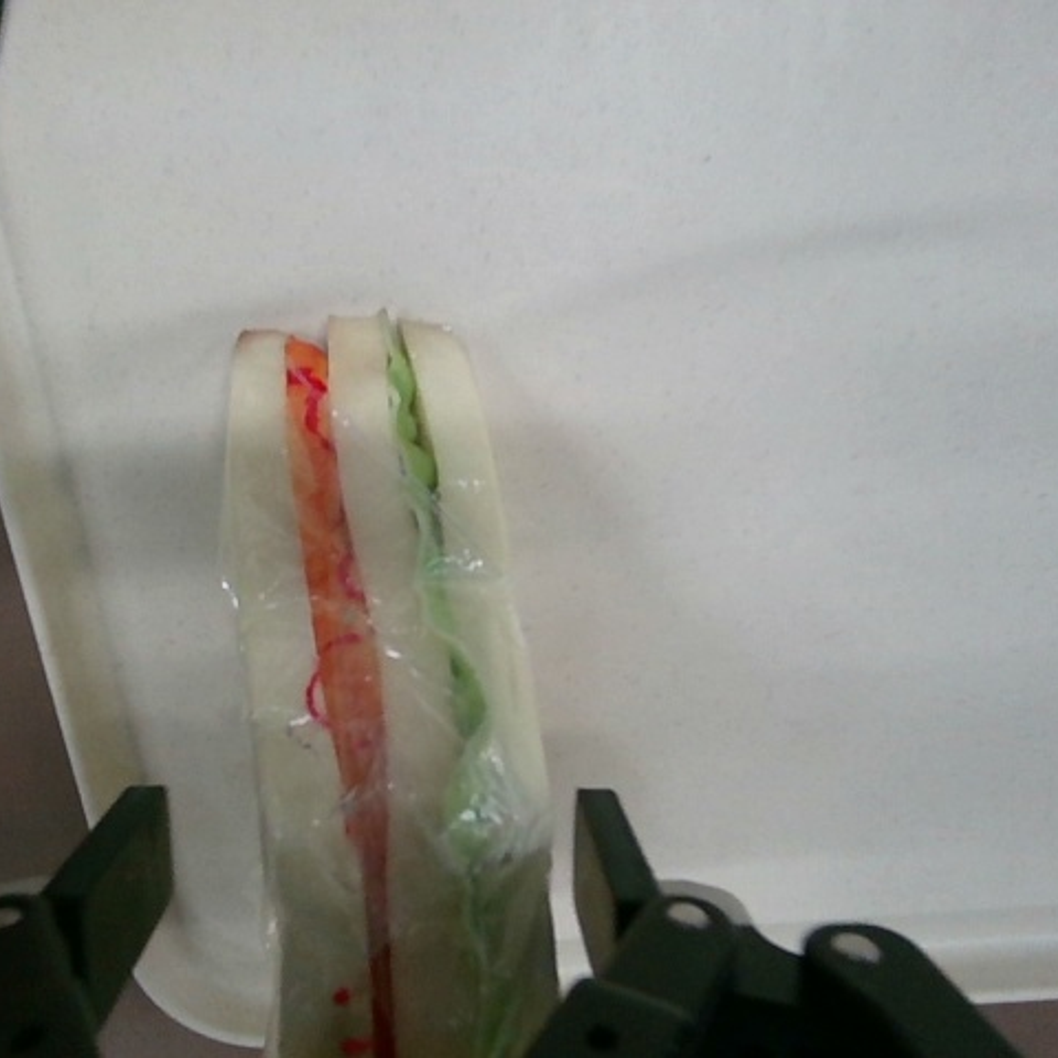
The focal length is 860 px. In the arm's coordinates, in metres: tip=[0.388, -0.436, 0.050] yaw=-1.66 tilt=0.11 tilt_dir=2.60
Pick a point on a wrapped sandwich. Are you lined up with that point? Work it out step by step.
Wrapped sandwich: at (380, 708)
Where the gripper would land: (376, 814)
Gap right in the picture ≈ 0.003 m
Gap up in the picture ≈ 0.026 m
Picture right, in the arm's axes = (cos(yaw), sin(yaw)) = (cos(-1.66), sin(-1.66)) = (-0.089, -0.996)
Picture up, in the arm's axes = (-sin(yaw), cos(yaw)) = (0.996, -0.089)
Move = gap right * picture right + gap up * picture up = 0.003 * (-0.089, -0.996) + 0.026 * (0.996, -0.089) = (0.026, -0.005) m
Target = tip + move = (0.388, -0.436) + (0.026, -0.005) = (0.414, -0.441) m
Length of the move = sqrt(0.026^2 + (-0.005)^2) = 0.026 m
Lined up (within 0.02 m)? 0.026 >= 0.02, so no
